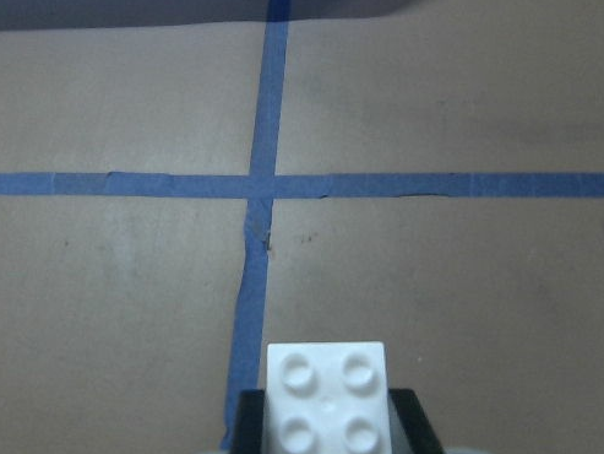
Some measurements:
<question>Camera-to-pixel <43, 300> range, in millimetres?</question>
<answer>About 205mm.</answer>
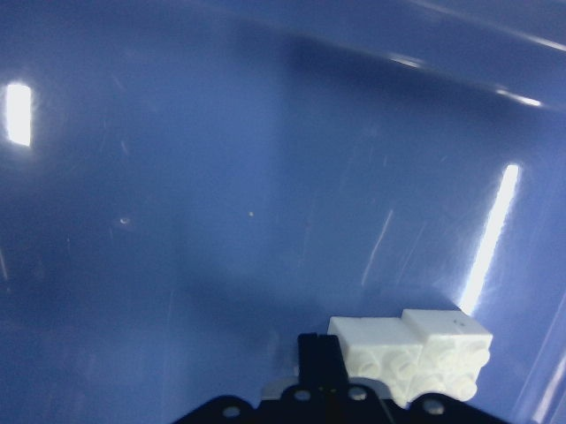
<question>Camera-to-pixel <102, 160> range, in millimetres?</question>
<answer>About 126mm.</answer>
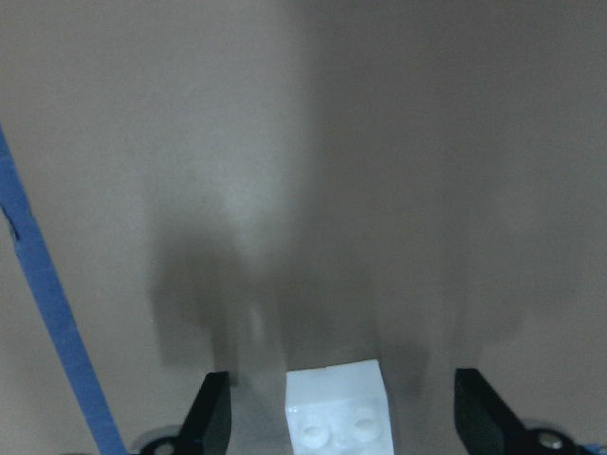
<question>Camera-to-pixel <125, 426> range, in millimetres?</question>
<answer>About 163mm.</answer>
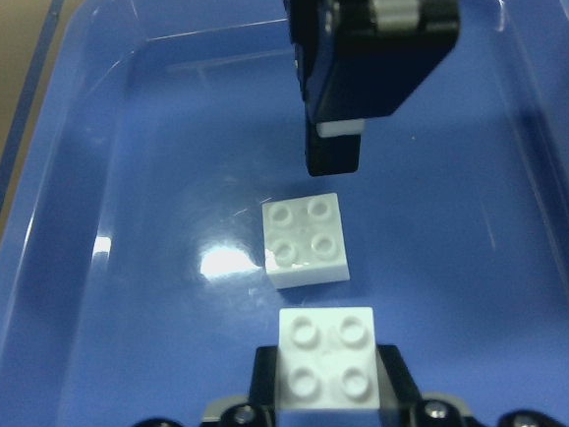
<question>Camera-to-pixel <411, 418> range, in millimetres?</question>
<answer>About 108mm.</answer>
